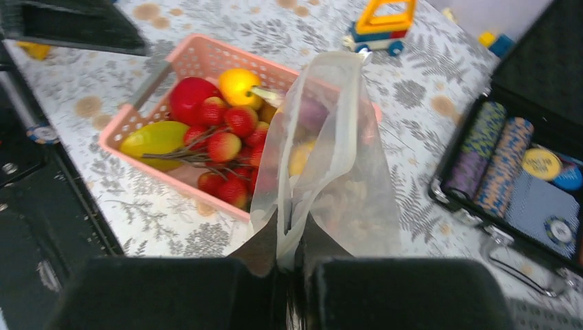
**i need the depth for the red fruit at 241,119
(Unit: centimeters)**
Approx. 35.9 centimeters

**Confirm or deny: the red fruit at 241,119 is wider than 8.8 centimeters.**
No

